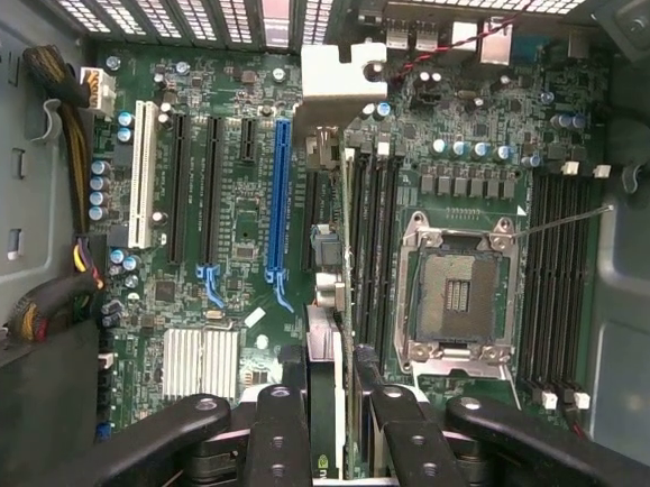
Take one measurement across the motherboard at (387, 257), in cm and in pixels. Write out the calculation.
Actual size ≈ 30.2 cm
Edges: (110, 261), (592, 255)
Size in the image = √((592 − 110)² + (261 − 255)²) = 482 px
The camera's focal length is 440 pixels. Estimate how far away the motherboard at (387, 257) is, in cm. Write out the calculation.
Distance from the camera = focal length × actual size / size in the image = 440 × 30.2 / 482 = 27.6 cm
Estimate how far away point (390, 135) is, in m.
0.274
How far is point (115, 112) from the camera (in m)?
0.266
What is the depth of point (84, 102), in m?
0.221
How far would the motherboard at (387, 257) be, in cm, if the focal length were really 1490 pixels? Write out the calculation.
Distance from the camera = focal length × actual size / size in the image = 1490 × 30.2 / 482 = 93.4 cm
